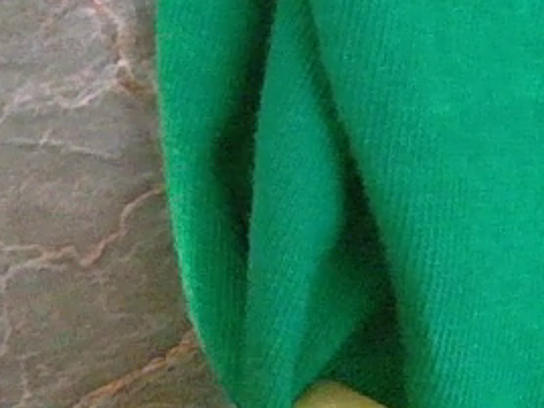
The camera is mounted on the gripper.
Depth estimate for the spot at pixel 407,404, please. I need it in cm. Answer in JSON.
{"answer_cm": 9.5}

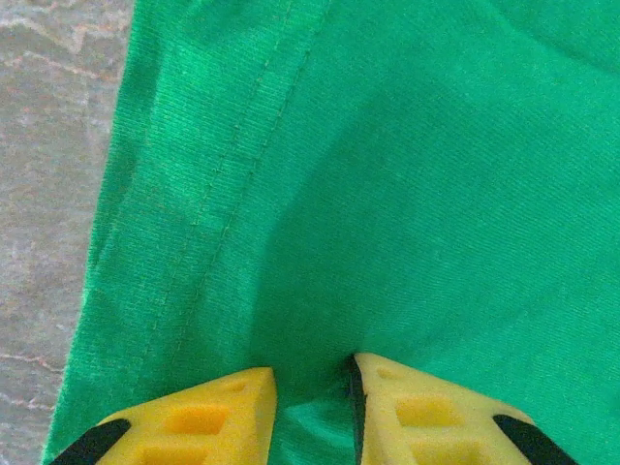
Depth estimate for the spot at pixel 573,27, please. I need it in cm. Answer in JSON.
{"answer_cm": 8.2}

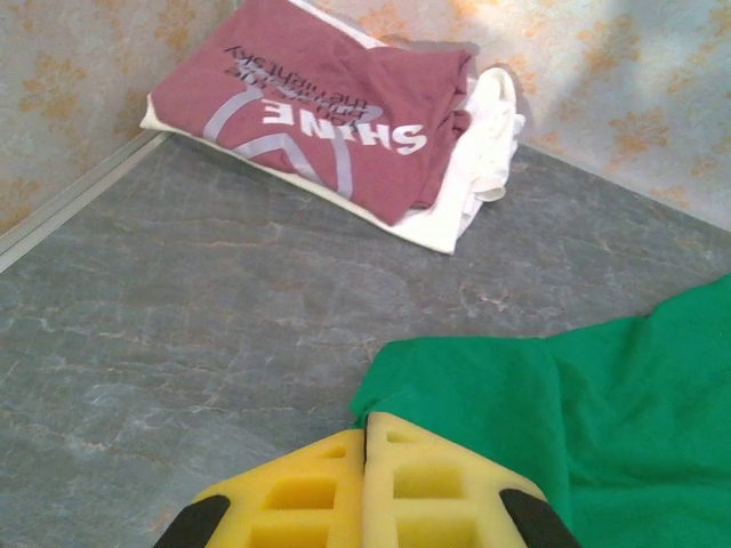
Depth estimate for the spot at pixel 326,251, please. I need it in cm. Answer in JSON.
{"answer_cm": 33.1}

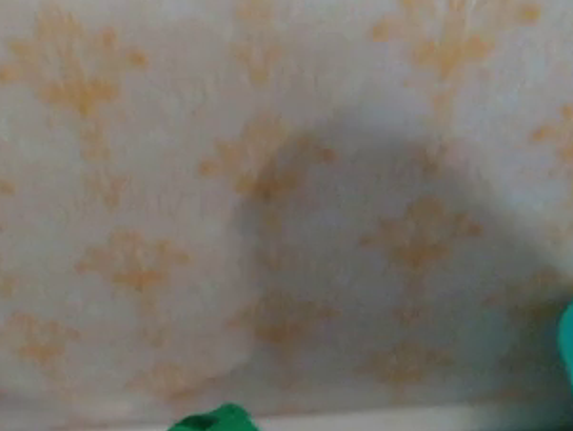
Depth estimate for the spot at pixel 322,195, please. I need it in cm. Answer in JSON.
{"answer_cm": 34.2}

